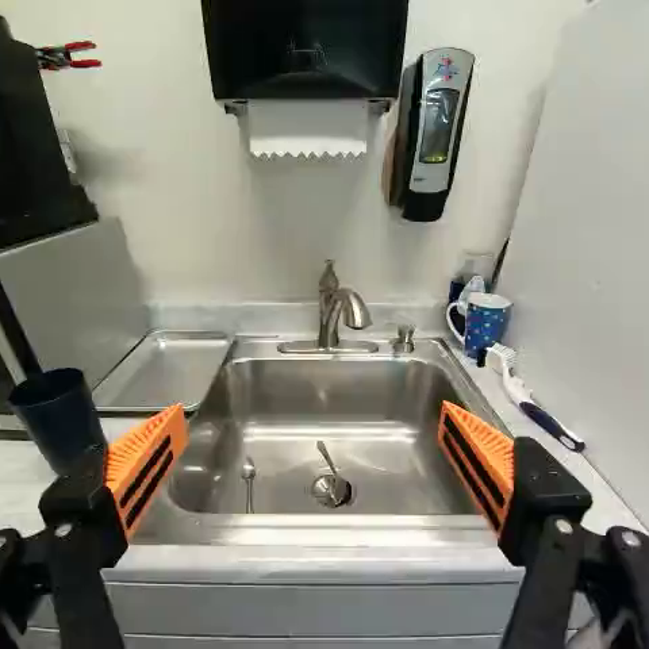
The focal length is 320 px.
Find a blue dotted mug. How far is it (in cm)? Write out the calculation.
Pixel: (488, 310)
Opposite edges: (456, 335), (510, 302)
Span in the image = √((510 − 456)² + (335 − 302)²) = 63 px
Real span ≈ 14.3 cm
Depth = focal length × real span ÷ span in the image = 320 × 14.3 ÷ 63 = 72.6 cm
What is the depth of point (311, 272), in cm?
86.5
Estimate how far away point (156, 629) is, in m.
0.466
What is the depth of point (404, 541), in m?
0.422
